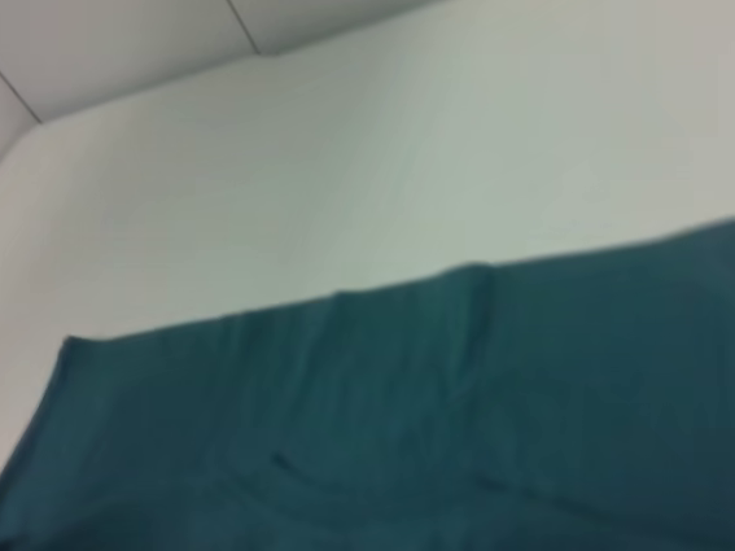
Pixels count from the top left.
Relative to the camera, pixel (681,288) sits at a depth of 442 millimeters.
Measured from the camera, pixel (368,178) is 670 millimeters away.
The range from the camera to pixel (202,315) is 633 millimeters.
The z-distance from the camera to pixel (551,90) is 645 millimeters.
